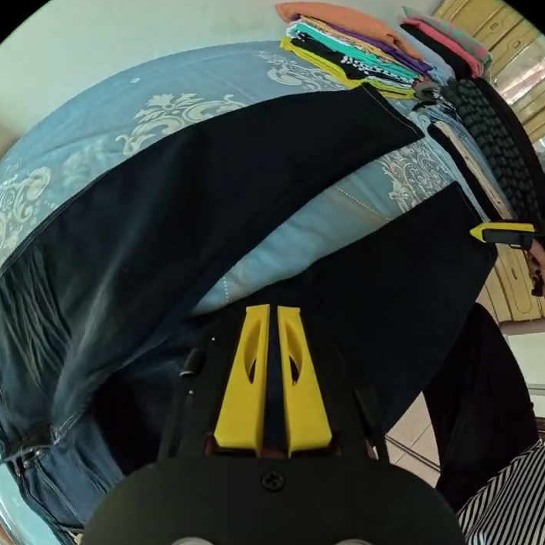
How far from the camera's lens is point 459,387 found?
0.32m

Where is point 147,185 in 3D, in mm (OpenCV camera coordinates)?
(-185, -138, 289)

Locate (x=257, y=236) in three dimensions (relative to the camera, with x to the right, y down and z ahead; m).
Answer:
(-0.021, -0.051, 0.302)

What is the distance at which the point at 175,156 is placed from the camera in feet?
1.03

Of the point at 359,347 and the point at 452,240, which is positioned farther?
the point at 452,240

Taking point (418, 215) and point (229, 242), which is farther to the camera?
point (418, 215)

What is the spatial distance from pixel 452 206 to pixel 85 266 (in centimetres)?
74.3

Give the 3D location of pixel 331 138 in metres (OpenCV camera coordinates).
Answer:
(0.115, -0.275, 0.397)

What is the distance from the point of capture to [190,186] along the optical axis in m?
0.30

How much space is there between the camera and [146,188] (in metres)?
0.29

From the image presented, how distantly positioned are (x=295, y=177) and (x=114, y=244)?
11.38 inches

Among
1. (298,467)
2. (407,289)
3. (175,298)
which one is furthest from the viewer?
(407,289)

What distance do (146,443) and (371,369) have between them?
31.2cm

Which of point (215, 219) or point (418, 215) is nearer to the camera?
point (215, 219)

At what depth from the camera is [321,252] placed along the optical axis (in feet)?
1.04

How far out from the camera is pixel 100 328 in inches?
7.92

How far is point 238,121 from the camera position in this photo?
0.36 meters

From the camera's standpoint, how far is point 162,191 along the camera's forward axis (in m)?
0.29

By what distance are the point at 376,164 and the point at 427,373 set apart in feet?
1.36

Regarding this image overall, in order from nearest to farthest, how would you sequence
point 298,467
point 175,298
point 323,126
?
point 298,467 < point 175,298 < point 323,126

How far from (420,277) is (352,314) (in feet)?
0.53

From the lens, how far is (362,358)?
266mm

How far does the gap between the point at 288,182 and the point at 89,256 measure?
12.44 inches
